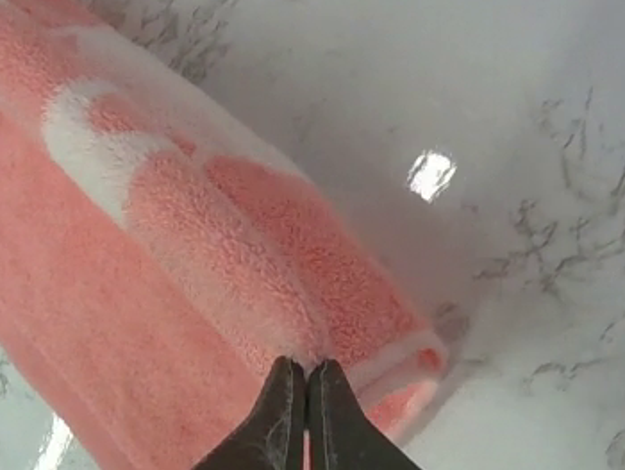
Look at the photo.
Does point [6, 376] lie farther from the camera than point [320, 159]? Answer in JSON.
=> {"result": true}
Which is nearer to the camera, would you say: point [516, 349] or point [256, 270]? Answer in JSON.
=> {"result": "point [256, 270]"}
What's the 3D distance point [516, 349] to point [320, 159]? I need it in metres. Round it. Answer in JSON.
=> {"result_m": 0.09}
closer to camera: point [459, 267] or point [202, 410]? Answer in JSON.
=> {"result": "point [459, 267]"}
